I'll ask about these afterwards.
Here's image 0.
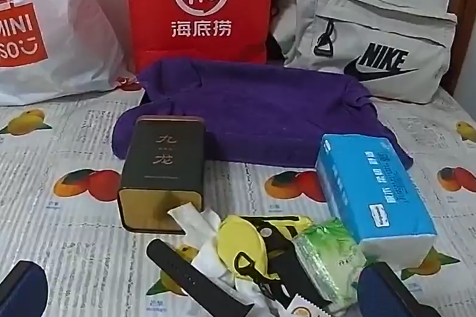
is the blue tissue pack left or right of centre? Right.
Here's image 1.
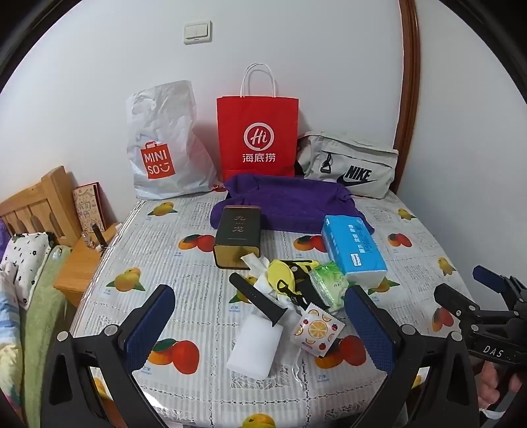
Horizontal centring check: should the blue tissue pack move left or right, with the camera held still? Left.
